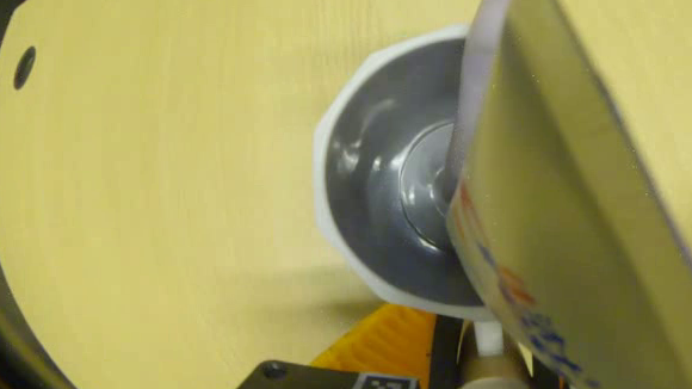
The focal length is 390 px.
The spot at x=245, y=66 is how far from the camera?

Approximately 25.0 cm

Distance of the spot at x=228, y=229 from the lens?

Approximately 24.5 cm

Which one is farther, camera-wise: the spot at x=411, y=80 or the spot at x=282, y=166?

The spot at x=282, y=166

